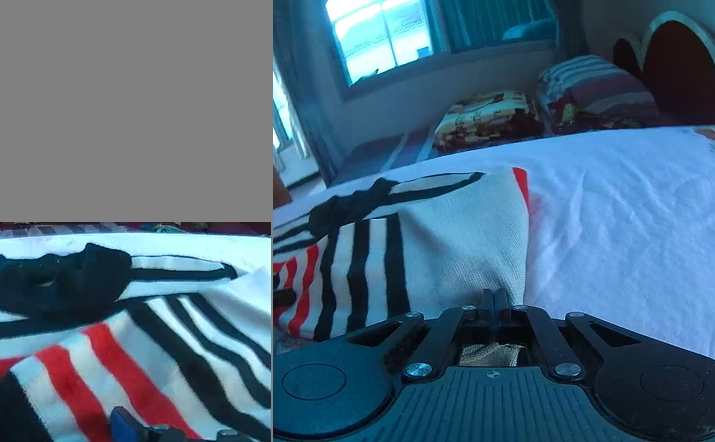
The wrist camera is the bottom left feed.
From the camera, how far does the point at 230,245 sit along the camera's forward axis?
1.488 ft

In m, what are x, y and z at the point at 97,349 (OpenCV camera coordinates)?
(-0.024, 0.011, 0.195)

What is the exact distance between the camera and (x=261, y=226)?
1370 millimetres

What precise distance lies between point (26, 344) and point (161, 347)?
0.090 meters

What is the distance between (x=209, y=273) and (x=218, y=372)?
0.156 meters

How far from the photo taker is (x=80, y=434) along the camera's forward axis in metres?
0.149

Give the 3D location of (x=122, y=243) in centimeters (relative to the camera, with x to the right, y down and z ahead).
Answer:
(-1.2, -10.3, 35.4)

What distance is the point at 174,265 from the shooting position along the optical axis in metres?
0.326

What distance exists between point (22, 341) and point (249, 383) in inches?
6.27

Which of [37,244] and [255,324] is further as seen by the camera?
[37,244]

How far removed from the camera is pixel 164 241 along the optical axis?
384 mm

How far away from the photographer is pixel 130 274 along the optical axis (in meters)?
0.295

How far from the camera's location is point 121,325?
217 millimetres

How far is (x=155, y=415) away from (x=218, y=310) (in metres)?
0.134

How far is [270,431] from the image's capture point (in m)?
0.176

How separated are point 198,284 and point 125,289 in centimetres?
8.1

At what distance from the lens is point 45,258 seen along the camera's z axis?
28.7 centimetres

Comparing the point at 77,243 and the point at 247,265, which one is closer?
the point at 77,243

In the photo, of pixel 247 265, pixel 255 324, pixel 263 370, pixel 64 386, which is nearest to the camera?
pixel 64 386

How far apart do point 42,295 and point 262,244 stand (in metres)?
0.422

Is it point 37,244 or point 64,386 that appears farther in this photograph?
point 37,244

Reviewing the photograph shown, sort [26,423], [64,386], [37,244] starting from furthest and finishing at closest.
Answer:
[37,244]
[64,386]
[26,423]

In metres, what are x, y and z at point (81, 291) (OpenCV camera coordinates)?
(-0.045, -0.034, 0.258)
